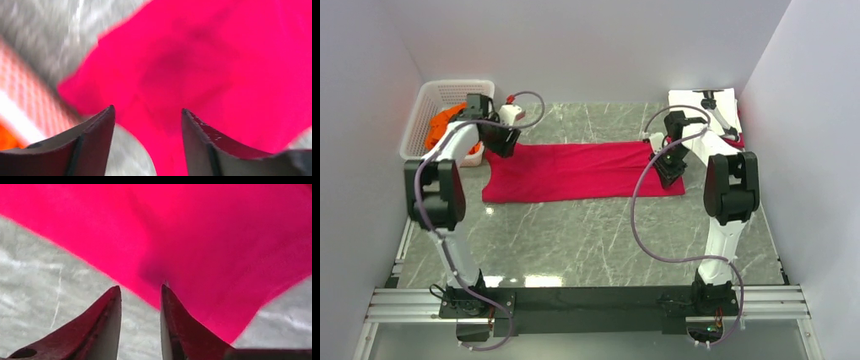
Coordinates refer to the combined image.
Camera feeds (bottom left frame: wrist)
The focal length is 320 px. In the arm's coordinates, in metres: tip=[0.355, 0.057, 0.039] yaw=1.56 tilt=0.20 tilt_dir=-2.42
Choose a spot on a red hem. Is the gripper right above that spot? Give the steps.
Red hem: at (97, 264)
Where the gripper would land: (147, 260)
Offset right in the image ≈ -0.027 m
Offset up in the image ≈ -0.007 m
Image right, in the arm's axes = (cos(yaw), sin(yaw)) = (cos(1.56), sin(1.56)) = (0.011, 1.000)
Image up, in the arm's axes = (-sin(yaw), cos(yaw)) = (-1.000, 0.011)
Move = offset right × image right + offset up × image up = -0.027 × (0.011, 1.000) + (-0.007) × (-1.000, 0.011) = (0.007, -0.027) m
Target = tip + move = (0.355, 0.057) + (0.007, -0.027) = (0.362, 0.030) m
Distance to move = √(0.007² + (-0.027)²) = 0.028 m
Lined up (within 0.02 m)? 0.028 ≥ 0.02, so no
